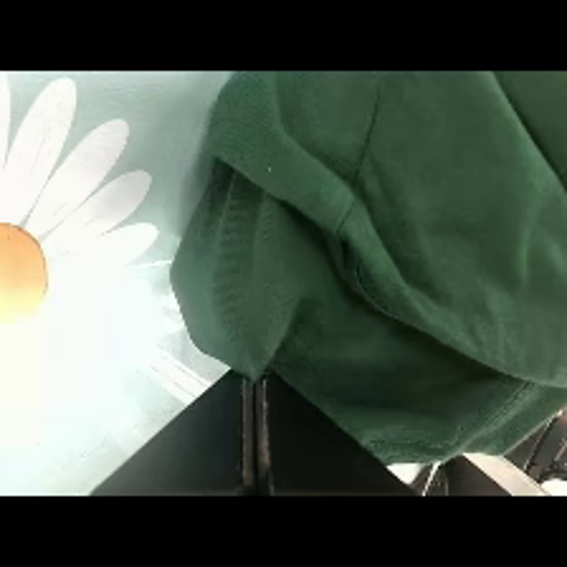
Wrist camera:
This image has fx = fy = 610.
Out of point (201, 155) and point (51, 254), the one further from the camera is point (201, 155).
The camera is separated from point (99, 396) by 0.216 m.
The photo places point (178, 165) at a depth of 0.202 m.
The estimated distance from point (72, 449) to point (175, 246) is 0.081 m.
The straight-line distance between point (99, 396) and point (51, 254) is 0.062 m.
